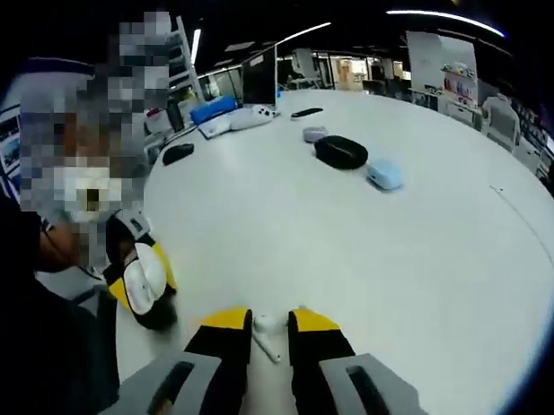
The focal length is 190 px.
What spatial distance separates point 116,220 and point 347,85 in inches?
236.63

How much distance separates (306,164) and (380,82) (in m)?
5.63

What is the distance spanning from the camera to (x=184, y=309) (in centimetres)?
13.2

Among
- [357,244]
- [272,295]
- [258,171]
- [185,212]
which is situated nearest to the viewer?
[272,295]

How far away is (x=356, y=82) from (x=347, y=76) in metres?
0.33

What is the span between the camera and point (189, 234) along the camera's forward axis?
0.21m

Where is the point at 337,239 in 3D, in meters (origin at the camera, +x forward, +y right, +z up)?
(0.164, 0.054, -0.029)

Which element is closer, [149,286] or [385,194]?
[149,286]

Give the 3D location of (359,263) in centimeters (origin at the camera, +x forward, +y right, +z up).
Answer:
(14.1, 6.8, -4.5)

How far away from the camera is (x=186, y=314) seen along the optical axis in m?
0.13

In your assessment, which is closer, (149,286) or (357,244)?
(149,286)

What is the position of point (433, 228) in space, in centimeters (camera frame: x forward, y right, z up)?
(14.7, 16.2, -1.8)

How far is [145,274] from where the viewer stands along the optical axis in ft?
0.33

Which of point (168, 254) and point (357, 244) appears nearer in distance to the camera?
point (357, 244)

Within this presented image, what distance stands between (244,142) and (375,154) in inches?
11.15

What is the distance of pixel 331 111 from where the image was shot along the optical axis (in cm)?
54.6

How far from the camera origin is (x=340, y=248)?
156 millimetres

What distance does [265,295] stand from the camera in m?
0.14

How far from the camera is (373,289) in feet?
0.39

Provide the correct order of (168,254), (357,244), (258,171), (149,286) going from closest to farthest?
(149,286) < (357,244) < (168,254) < (258,171)

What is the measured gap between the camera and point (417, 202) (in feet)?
0.59

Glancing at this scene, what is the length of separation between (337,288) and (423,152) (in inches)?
12.35
